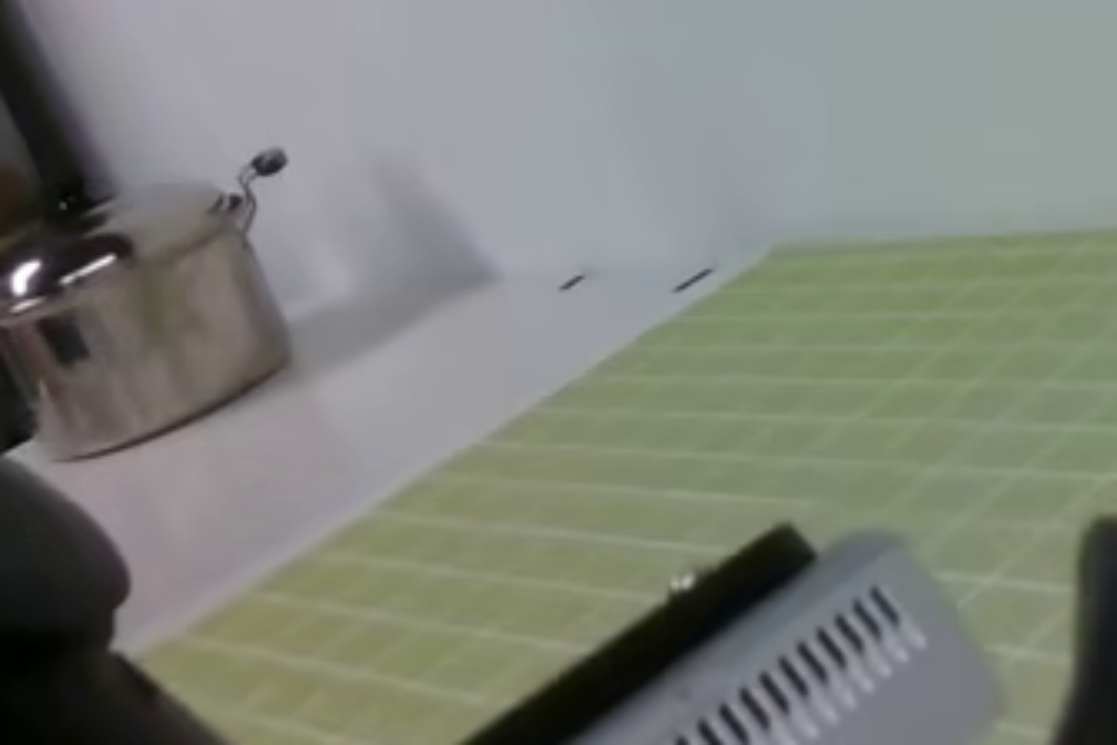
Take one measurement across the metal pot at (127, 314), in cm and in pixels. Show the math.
Real size ≈ 17.9 cm
Edges: (114, 202), (182, 421)
Apparent size = √((182 - 114)² + (421 - 202)²) = 229 px
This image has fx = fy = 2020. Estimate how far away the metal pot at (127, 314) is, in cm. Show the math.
Depth = focal length · real size / apparent size = 2020 · 17.9 / 229 = 157.9 cm
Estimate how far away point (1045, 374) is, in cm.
92.9
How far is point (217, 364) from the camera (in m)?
1.483
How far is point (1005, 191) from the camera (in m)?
1.145
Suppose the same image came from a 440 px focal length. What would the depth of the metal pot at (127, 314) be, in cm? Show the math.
Depth = focal length · real size / apparent size = 440 · 17.9 / 229 = 34.4 cm
